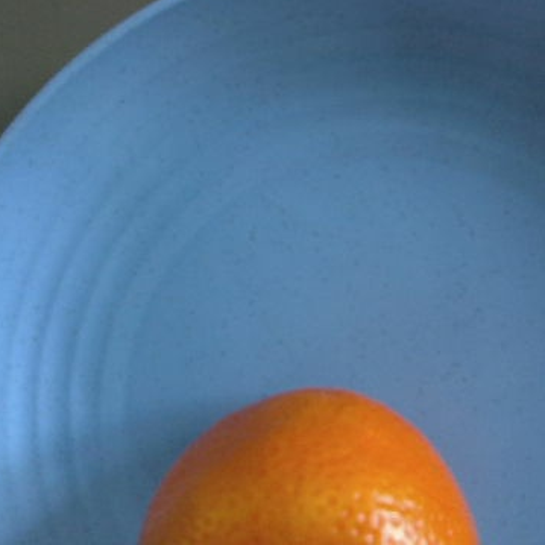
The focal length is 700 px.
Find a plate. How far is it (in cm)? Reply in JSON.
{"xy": [425, 173], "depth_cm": 17.7}
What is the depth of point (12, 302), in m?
0.180
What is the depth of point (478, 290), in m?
0.174
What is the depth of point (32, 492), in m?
0.181
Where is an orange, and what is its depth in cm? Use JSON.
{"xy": [313, 465], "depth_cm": 13.0}
